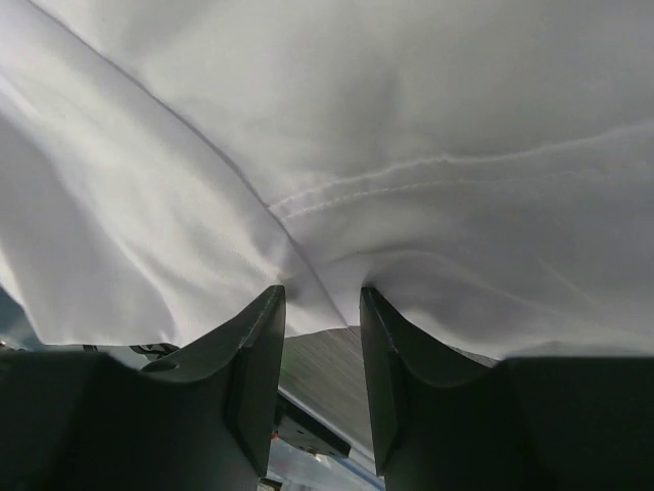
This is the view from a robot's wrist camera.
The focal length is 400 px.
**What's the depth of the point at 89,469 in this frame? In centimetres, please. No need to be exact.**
I'd estimate 3 cm.

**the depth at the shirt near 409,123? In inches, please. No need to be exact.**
4 in, roughly.

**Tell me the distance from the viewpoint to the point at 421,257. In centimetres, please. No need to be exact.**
I'd estimate 12 cm.

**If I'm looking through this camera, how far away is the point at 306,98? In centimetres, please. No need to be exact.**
That's 10 cm.

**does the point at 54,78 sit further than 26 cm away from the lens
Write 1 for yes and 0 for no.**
0

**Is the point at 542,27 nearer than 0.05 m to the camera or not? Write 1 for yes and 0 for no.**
0

